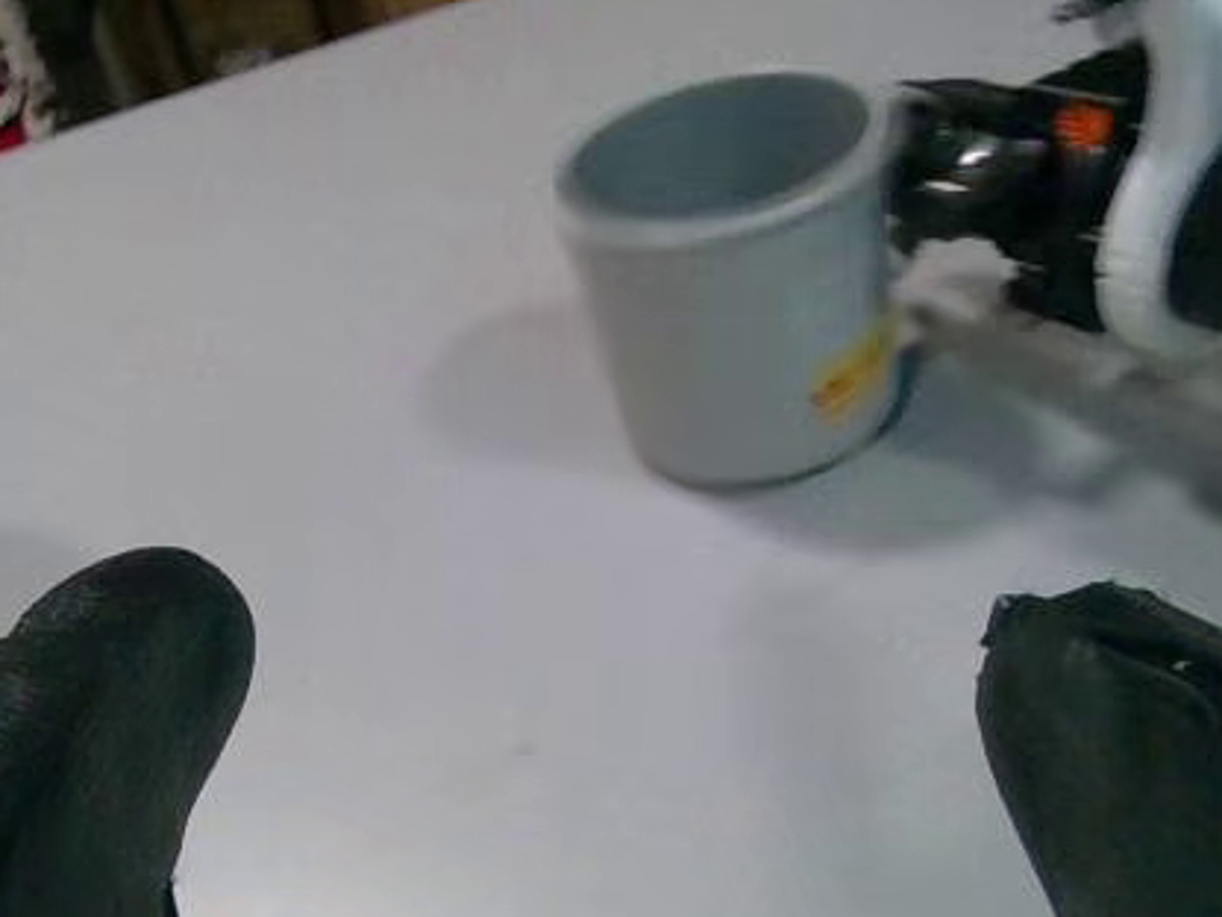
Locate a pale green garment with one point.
Not in this picture.
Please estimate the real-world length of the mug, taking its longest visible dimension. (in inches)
About 4.0 inches.
